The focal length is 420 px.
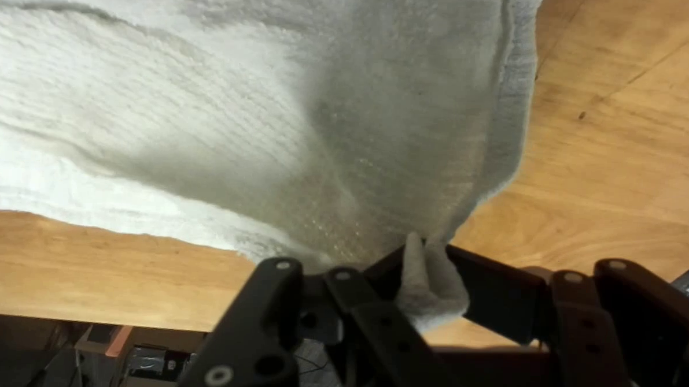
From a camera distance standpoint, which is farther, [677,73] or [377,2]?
[677,73]

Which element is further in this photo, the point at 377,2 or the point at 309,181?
the point at 309,181

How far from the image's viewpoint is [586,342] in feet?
0.282

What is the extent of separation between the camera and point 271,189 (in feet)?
0.721

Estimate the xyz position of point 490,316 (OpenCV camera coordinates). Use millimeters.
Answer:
(37, 31, 107)

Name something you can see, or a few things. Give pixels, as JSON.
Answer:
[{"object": "cloth", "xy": [391, 122]}]

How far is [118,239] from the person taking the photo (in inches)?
11.50

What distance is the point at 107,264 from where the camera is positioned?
312mm

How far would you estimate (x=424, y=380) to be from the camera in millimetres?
75

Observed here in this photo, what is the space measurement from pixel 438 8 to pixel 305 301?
126mm

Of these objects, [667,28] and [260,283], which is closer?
[260,283]

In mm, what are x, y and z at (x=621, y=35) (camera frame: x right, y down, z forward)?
(128, -74, 197)

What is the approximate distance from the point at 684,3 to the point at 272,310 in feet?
0.718

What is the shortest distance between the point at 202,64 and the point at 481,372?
0.164m

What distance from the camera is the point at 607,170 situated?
26.0cm

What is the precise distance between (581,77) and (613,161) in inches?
2.80

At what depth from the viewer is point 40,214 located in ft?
0.858

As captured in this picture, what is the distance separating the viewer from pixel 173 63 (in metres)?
0.186
